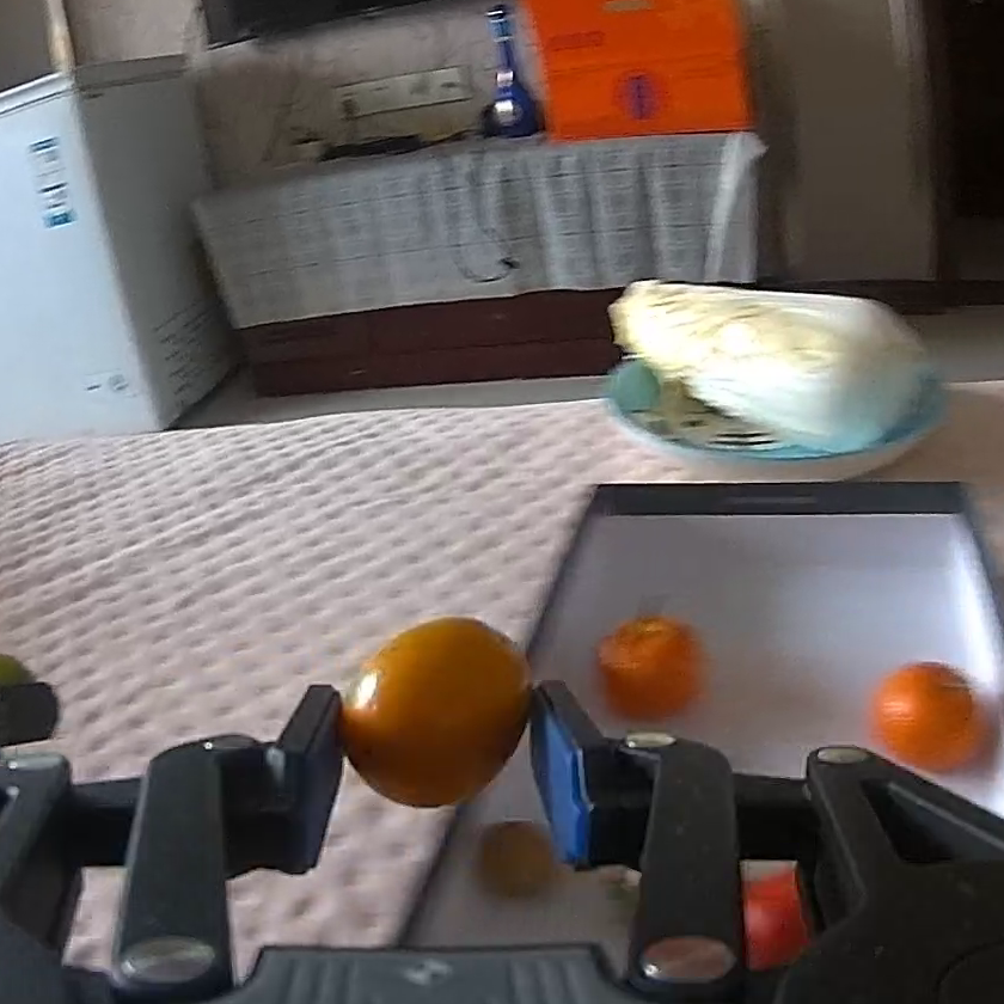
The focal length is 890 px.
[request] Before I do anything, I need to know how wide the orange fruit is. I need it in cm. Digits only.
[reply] 3.3
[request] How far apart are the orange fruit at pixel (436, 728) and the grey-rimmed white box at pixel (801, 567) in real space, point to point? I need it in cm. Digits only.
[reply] 29.4
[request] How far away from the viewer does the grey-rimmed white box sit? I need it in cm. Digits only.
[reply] 37.6
